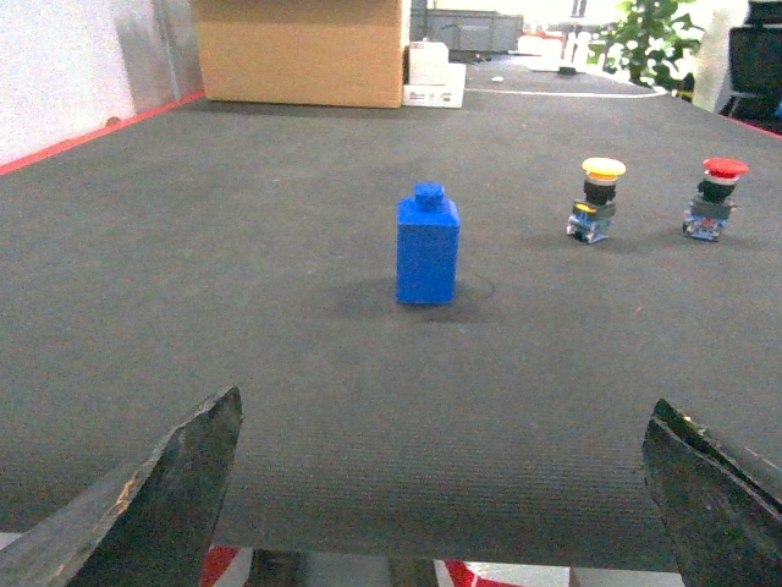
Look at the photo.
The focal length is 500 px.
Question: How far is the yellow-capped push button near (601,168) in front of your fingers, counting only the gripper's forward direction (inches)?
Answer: about 15.6 inches

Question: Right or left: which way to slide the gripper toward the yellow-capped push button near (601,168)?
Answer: right

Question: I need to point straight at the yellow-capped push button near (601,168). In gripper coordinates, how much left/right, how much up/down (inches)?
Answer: 7.3 inches to the right, then 2.2 inches down

